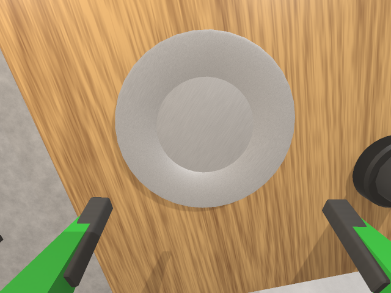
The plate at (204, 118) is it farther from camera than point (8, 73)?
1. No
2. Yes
1
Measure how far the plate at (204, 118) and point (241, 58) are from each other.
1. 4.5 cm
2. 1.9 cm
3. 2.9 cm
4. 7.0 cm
4
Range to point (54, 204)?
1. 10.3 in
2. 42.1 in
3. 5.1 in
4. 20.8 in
2
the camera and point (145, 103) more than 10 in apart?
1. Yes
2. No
2
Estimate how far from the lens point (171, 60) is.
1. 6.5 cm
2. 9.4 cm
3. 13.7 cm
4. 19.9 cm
4
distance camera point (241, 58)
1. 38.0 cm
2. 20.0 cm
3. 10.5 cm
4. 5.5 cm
2
